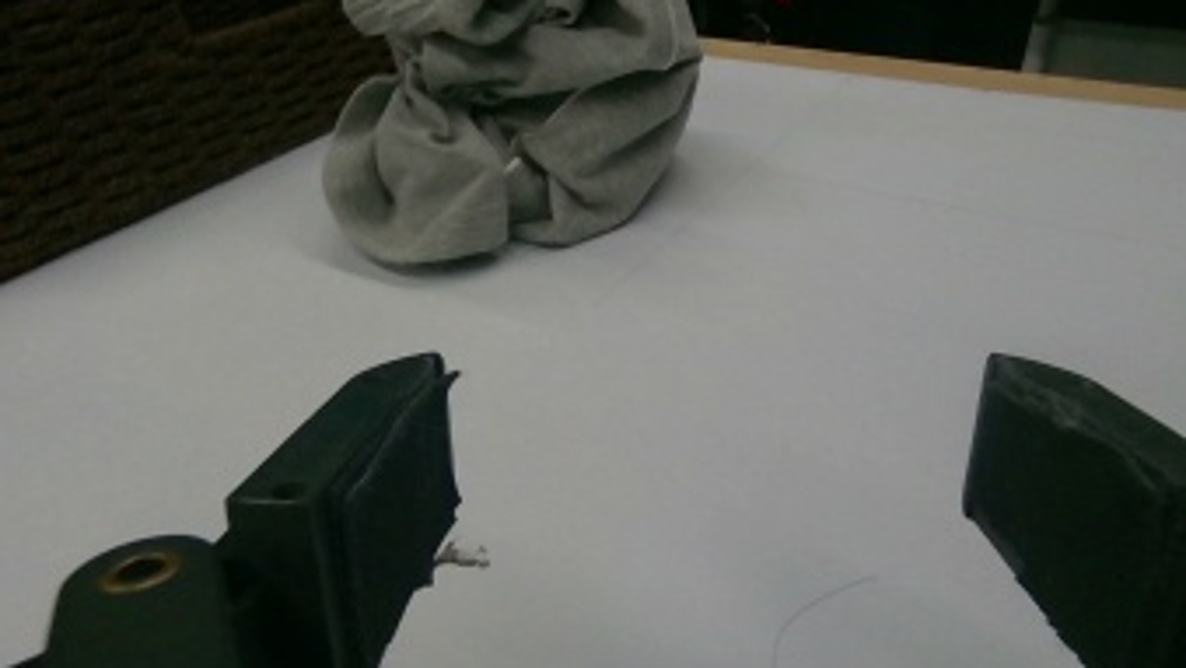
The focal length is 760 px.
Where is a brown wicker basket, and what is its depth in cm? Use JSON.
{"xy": [124, 75], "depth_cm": 35.4}
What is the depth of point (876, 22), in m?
1.482
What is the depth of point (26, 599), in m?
0.204
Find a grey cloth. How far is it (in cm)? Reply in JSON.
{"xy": [509, 141], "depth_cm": 31.9}
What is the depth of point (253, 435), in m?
0.249
